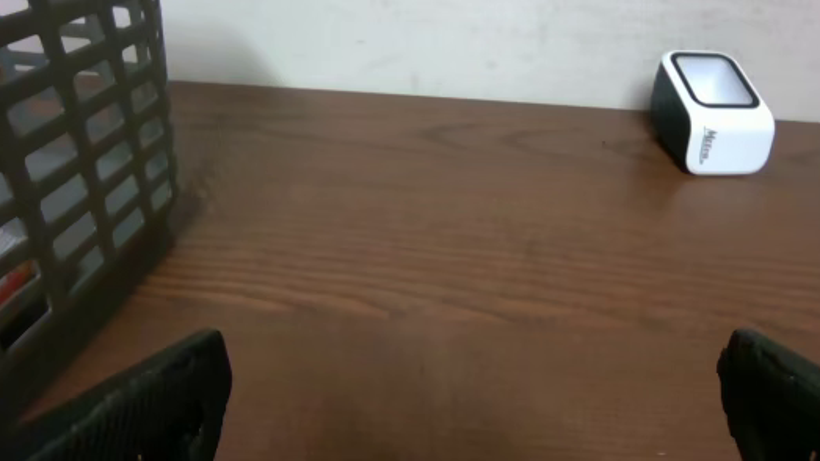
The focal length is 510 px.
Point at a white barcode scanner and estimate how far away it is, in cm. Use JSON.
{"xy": [712, 118], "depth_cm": 47.0}
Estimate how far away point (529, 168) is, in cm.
48.4
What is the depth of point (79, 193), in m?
0.272
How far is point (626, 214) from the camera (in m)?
0.432
